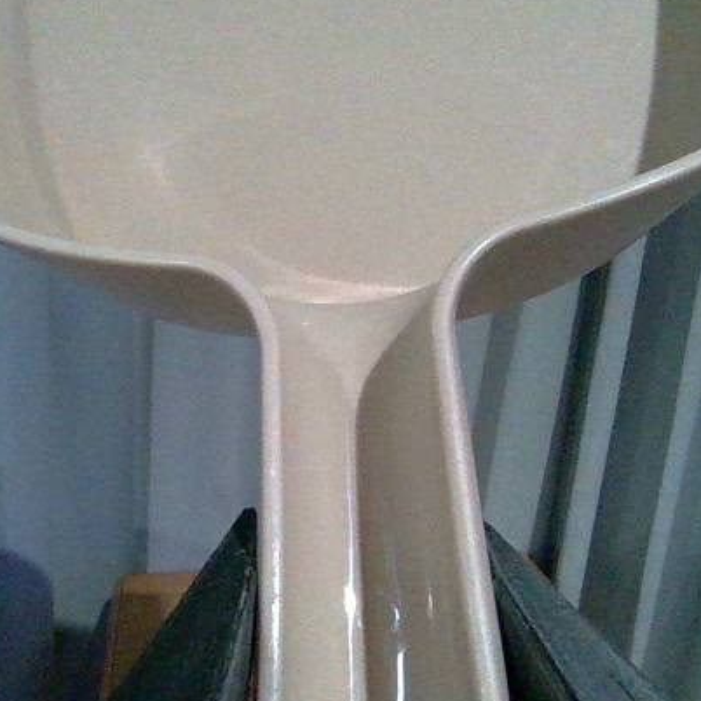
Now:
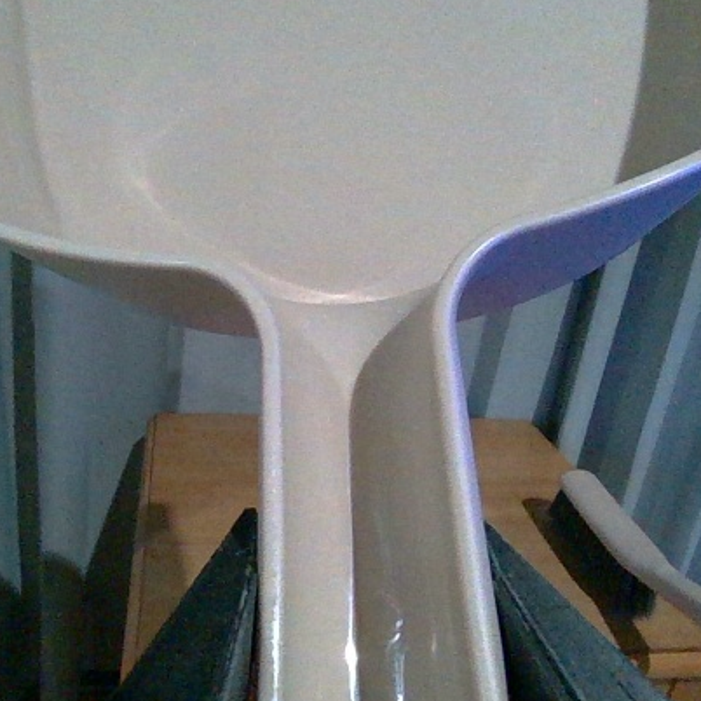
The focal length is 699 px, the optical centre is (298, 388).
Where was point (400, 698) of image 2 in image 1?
moved
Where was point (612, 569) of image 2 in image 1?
out of view
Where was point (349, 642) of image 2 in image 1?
moved
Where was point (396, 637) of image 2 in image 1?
moved
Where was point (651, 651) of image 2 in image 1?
out of view
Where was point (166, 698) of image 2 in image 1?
on the gripper
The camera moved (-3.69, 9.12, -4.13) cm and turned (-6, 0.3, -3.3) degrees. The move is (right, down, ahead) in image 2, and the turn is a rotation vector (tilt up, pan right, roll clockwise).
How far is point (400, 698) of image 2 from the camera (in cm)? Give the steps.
Match in image 1: it moved, so can't triangulate
Depth ~ 8.6 cm
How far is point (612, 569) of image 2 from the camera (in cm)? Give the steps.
Match in image 1: out of view, so can't triangulate
Depth ~ 58.8 cm
